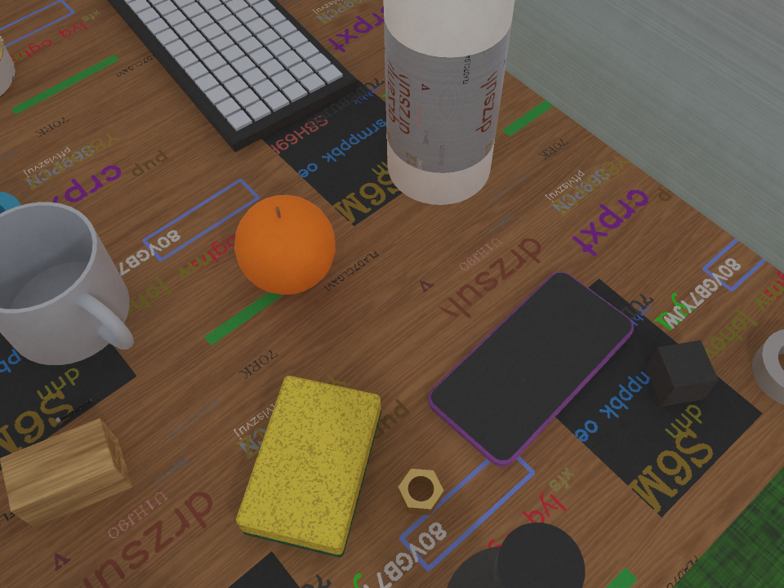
What distance is there between the point at 407,131 and the nut at pixel 424,478? (Unit: centimetres) Number only.

25.4

Report the depth value at the mug at pixel 46,270. (Unit: centimetres) Number only.

61.1

Estimate the distance between the camera and the nut at pixel 424,478. (Unit: centimetres) Number only.

51.4

Which one is deeper in the image, the point at 407,131 or the sponge at pixel 311,466?

point at 407,131

